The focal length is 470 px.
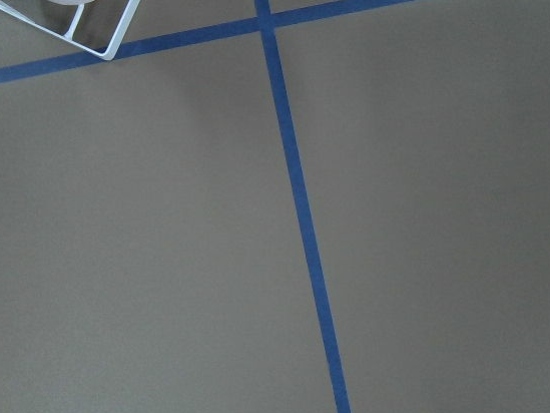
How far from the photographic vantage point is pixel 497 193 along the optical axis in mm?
344

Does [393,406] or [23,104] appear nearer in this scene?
[23,104]

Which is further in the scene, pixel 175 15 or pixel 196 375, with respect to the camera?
pixel 196 375

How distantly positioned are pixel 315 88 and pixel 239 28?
0.220ft

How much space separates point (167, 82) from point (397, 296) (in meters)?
0.227

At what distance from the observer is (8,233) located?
0.331m

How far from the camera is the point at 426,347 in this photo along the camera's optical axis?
0.352 m

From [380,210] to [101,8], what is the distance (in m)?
0.240

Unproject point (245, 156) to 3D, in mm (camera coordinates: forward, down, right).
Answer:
(333, -36, -21)

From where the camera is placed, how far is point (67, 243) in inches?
13.12

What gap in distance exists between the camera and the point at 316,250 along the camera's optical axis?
342 millimetres

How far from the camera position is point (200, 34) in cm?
32.4

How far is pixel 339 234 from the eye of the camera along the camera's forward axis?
0.342 metres

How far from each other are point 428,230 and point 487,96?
10.6cm

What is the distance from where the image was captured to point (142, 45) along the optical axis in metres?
0.323

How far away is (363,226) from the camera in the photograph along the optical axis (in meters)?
0.342

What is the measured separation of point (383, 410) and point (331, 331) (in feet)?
0.245

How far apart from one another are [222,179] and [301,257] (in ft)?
0.262

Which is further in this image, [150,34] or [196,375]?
[196,375]

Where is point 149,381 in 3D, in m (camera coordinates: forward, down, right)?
(0.345, 0.129, -0.092)

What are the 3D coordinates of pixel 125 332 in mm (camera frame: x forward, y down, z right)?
(341, 92, -109)
